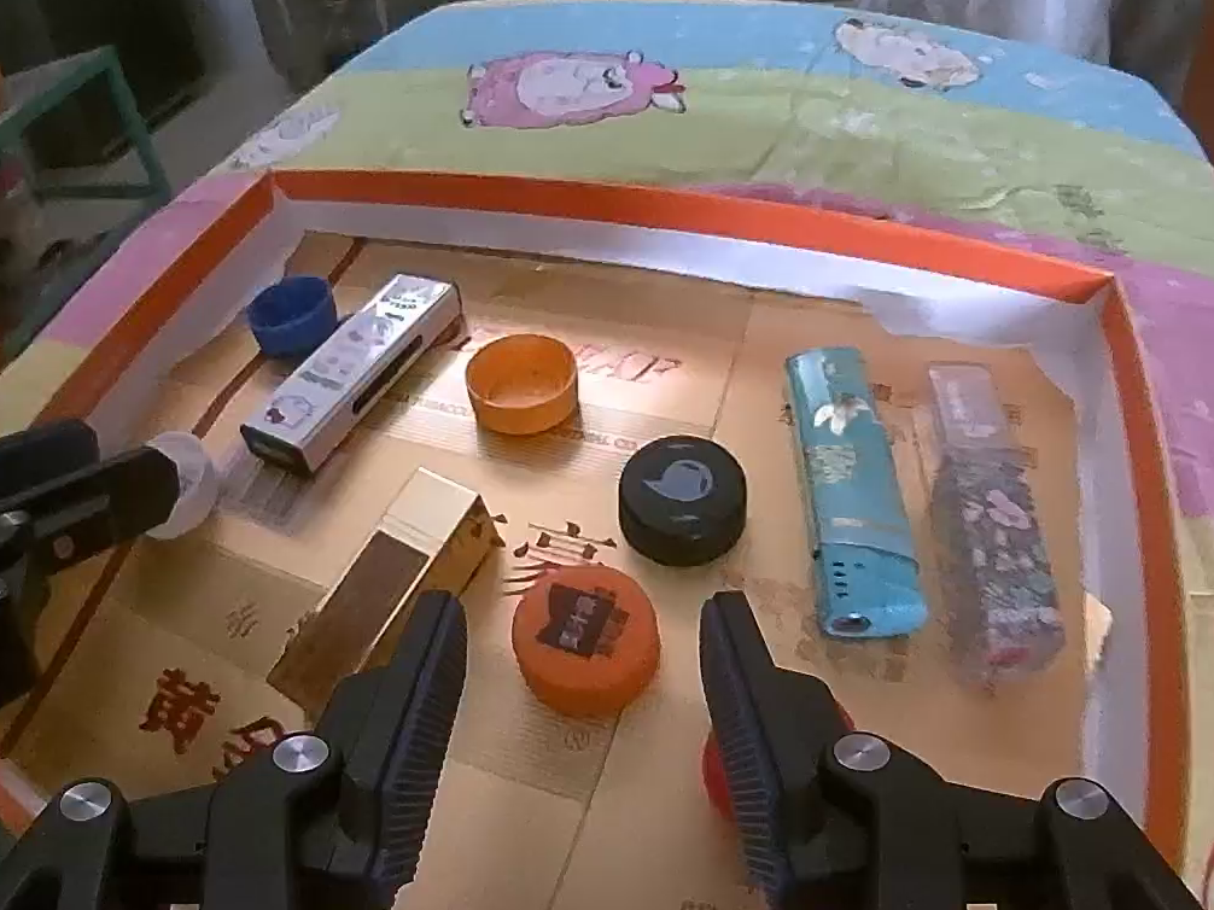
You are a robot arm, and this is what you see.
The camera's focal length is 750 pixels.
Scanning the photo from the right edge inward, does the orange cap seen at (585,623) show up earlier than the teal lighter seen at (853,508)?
No.

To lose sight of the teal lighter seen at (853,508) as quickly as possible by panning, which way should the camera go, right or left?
Left.

